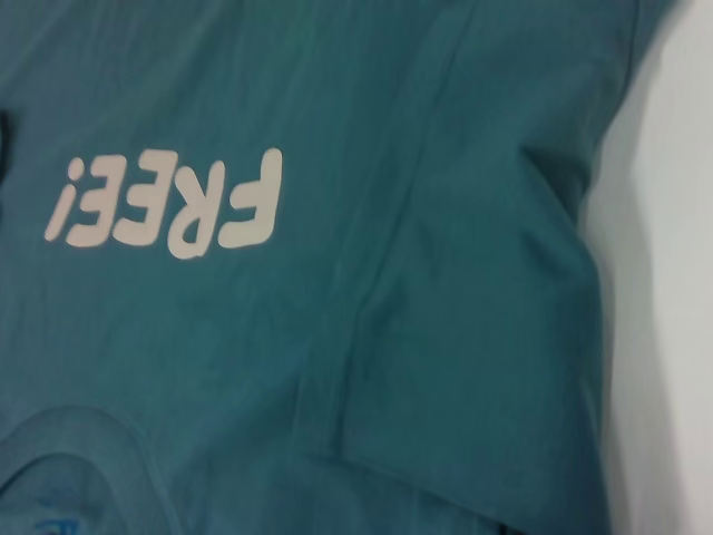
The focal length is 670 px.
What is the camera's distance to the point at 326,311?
0.280 meters

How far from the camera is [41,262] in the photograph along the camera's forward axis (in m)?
0.401

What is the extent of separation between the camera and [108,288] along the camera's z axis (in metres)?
0.363

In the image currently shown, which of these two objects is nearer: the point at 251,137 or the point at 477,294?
the point at 477,294

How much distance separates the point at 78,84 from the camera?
433mm

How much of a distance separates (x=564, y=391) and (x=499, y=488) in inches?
1.52

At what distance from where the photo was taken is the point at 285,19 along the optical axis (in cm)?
34.6

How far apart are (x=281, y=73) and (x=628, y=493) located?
24.2cm

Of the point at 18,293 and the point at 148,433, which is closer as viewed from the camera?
the point at 148,433

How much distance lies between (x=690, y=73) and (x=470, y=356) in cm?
12.2

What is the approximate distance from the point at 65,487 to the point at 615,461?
0.853 ft

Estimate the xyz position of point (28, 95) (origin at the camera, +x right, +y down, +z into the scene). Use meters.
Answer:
(-0.226, -0.119, 0.462)

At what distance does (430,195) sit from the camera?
0.887ft

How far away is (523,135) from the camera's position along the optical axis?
25.4cm

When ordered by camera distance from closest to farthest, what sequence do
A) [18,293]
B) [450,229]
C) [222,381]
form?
[450,229] < [222,381] < [18,293]

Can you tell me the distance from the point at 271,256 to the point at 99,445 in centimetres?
12.8

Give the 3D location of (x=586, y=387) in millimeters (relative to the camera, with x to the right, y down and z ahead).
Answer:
(74, 39, 225)

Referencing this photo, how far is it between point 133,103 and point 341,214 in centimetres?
17.8

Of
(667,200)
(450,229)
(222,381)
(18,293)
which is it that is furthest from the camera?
(18,293)

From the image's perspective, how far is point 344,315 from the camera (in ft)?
0.899

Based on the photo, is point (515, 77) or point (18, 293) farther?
point (18, 293)

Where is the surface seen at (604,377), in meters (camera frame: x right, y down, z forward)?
(0.082, 0.036, 0.231)

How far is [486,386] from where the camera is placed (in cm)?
23.4
